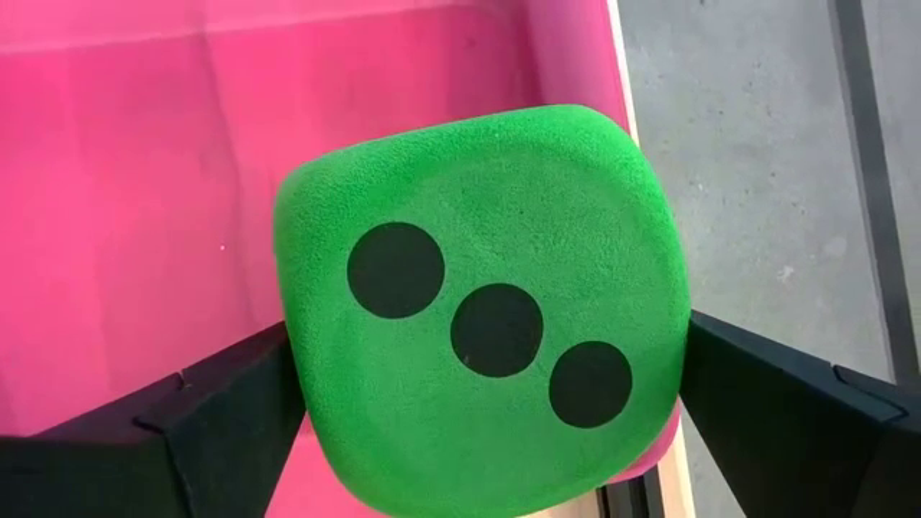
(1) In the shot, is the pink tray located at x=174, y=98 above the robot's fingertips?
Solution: Yes.
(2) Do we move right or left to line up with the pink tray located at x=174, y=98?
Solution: Confirmed: left.
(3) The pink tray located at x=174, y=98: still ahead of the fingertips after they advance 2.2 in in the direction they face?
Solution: yes
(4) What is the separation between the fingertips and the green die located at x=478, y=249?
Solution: The gap is 3.2 cm.
